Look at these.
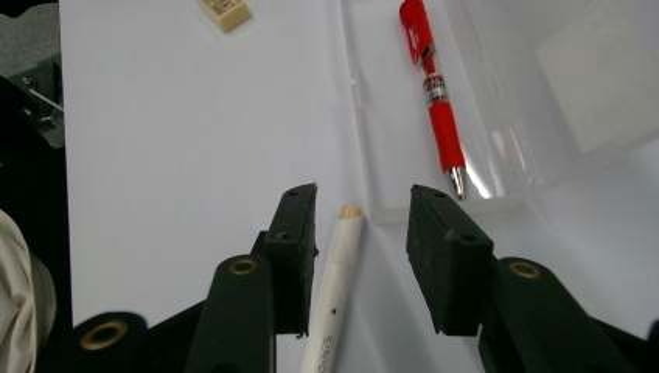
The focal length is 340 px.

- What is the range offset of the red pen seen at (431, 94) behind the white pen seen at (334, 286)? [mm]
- 35 millimeters
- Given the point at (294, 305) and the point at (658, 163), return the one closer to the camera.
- the point at (294, 305)
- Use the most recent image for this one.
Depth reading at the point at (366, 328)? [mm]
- 147 millimeters
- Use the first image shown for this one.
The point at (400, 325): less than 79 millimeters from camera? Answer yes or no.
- no
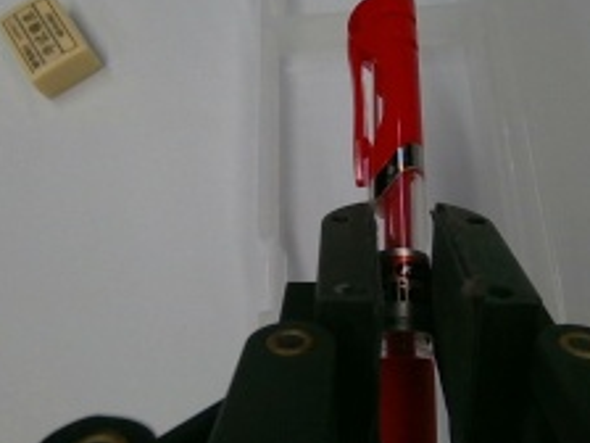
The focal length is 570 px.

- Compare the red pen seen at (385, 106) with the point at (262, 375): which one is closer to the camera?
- the point at (262, 375)
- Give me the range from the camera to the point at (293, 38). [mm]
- 208 millimeters
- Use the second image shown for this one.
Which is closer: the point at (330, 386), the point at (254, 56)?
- the point at (330, 386)
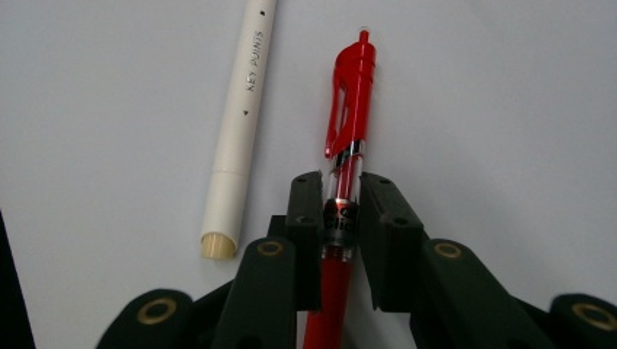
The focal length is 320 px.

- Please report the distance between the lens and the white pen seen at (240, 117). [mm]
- 116 millimeters
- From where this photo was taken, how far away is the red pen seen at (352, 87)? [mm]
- 120 millimeters
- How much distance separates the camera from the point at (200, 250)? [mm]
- 108 millimeters
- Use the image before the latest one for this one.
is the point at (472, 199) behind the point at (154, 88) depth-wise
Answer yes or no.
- no
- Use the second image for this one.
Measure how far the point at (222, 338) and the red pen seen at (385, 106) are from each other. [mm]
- 100 millimeters
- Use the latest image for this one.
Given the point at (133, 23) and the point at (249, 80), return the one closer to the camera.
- the point at (249, 80)
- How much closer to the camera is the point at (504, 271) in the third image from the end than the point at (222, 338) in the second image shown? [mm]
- 109 millimeters
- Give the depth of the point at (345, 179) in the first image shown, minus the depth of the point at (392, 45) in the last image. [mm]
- 40 millimeters
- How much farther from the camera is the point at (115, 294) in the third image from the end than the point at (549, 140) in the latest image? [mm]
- 44 millimeters
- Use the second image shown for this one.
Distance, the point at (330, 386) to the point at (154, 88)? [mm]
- 170 millimeters
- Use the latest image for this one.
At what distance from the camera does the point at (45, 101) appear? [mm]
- 129 millimeters
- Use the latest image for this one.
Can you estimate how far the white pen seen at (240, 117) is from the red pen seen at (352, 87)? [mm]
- 43 millimeters
